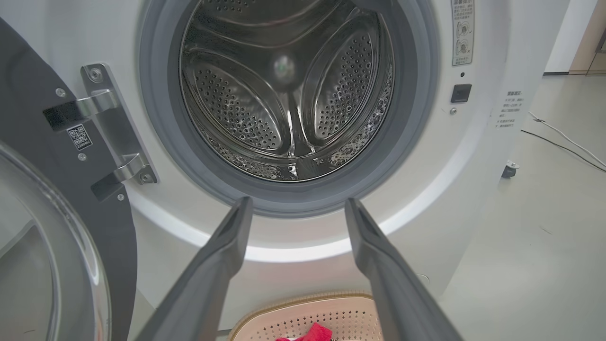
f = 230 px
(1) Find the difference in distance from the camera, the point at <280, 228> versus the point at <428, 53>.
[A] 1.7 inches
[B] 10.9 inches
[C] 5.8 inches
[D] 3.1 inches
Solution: D
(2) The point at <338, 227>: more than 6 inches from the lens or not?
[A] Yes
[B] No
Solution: A
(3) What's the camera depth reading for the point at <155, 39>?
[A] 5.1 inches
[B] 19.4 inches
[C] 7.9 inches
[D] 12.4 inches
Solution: C
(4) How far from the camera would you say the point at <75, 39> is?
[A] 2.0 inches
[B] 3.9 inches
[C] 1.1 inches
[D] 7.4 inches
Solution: D
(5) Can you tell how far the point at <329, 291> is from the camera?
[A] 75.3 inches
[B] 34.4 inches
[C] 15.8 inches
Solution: C
